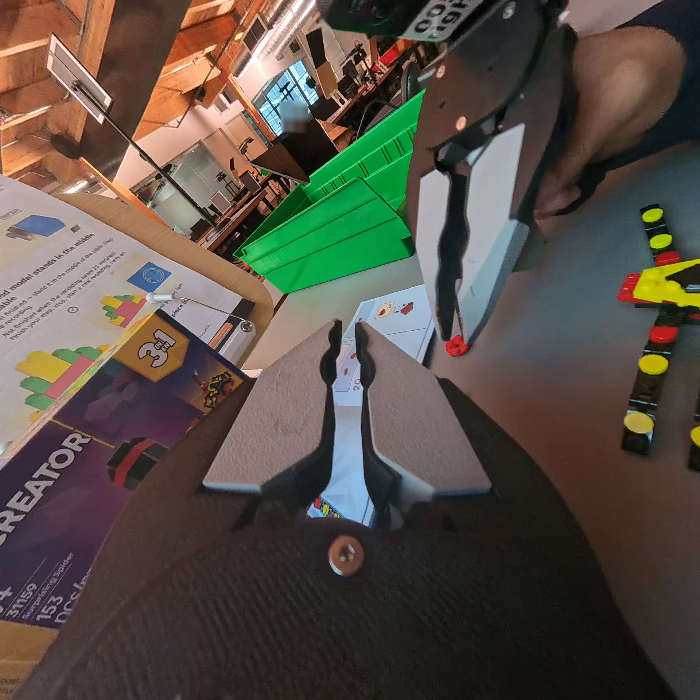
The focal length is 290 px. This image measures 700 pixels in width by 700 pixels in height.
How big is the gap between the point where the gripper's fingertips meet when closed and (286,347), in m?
0.23

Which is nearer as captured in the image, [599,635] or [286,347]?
[599,635]

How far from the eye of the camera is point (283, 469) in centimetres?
6.7

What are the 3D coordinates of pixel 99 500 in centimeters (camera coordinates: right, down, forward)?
(-12.3, 7.4, 14.4)

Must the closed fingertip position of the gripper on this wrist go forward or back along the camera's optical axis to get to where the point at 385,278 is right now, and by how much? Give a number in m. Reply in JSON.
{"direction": "forward", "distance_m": 0.182}

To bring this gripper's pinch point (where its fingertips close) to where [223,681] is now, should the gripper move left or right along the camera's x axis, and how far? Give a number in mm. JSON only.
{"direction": "left", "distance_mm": 16}

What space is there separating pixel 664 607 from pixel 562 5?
0.23 meters

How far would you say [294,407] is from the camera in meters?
0.08

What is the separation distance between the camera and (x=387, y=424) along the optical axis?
0.08 meters

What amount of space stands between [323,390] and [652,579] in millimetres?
123

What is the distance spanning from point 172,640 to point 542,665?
51mm

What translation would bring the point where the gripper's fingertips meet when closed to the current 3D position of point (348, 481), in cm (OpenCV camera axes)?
(-0.1, 9.2, 2.0)

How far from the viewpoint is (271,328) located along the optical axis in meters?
0.45

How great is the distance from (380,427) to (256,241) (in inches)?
15.66

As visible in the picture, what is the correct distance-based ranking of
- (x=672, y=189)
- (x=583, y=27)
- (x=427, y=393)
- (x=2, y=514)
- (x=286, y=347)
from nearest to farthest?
(x=427, y=393) < (x=2, y=514) < (x=672, y=189) < (x=286, y=347) < (x=583, y=27)

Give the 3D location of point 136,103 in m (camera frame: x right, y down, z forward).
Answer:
(-3.021, -3.485, 4.149)

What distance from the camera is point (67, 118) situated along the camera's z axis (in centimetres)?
467.4

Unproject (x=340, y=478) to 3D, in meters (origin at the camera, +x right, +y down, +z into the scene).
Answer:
(-0.006, 0.077, 0.176)

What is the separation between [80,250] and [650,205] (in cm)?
43.5

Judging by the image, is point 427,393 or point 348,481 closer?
point 427,393

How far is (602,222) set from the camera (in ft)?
0.65

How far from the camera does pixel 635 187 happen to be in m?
0.20

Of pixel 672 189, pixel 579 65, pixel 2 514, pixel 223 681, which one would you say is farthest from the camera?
pixel 672 189

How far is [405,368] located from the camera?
0.326ft

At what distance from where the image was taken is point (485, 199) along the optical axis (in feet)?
0.47

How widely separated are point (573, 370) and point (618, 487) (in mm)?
58

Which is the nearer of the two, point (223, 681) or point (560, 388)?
point (223, 681)
